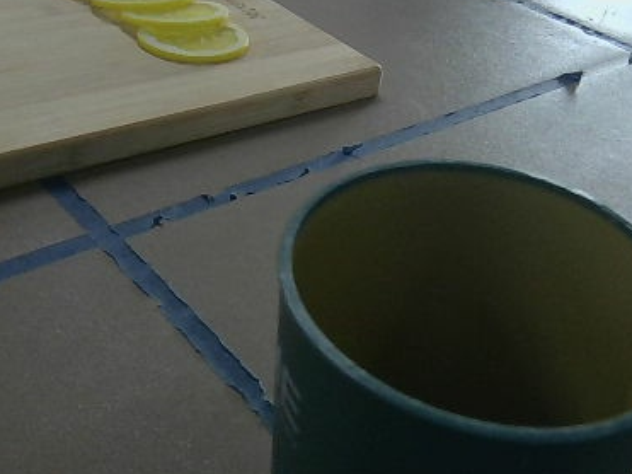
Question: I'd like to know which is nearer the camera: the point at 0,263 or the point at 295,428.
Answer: point at 295,428

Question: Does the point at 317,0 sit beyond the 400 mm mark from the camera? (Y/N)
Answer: Y

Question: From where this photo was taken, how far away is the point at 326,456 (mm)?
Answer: 143

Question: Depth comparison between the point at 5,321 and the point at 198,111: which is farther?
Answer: point at 198,111

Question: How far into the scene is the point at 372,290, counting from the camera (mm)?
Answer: 195

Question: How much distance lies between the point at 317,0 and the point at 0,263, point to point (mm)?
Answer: 329

